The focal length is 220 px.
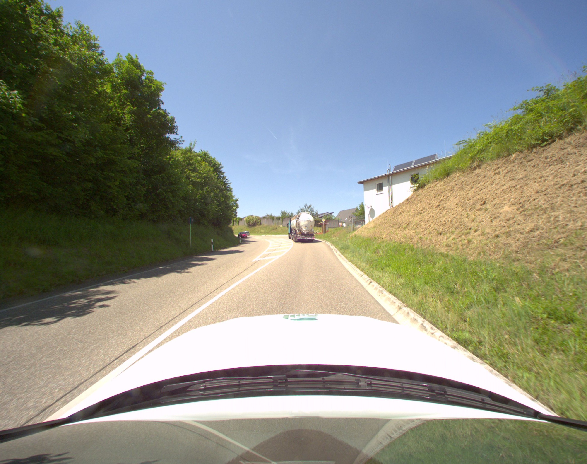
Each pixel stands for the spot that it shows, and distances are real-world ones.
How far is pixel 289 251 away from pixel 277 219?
204 ft

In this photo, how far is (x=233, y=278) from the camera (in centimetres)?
755

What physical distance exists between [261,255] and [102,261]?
26.2 feet

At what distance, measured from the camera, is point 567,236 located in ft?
12.2

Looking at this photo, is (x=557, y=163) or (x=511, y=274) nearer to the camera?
(x=511, y=274)

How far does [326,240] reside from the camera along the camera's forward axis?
97.5ft

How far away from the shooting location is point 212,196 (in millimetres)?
26742

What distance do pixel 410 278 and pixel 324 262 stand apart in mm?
5742

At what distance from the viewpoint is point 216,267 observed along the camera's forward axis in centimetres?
1004

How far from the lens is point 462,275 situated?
4531 mm

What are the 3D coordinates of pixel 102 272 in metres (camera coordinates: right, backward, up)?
(-7.44, -8.36, -1.58)

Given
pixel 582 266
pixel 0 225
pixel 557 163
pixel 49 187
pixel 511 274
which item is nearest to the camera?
pixel 582 266

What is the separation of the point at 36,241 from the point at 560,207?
14444 mm

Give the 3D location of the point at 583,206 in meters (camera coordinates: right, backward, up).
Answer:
(5.15, -3.96, 0.42)

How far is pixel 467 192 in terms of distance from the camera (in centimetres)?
790

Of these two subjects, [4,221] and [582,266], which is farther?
[4,221]

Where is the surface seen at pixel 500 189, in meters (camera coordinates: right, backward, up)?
(5.98, -6.46, 1.21)

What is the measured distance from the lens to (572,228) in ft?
12.4

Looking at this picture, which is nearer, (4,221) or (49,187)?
(4,221)

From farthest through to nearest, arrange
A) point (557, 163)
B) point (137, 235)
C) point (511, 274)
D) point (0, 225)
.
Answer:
point (137, 235)
point (0, 225)
point (557, 163)
point (511, 274)

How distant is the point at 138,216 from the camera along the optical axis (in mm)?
14535

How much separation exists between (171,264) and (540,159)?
1477 centimetres

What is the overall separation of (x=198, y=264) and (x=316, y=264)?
5.79 m
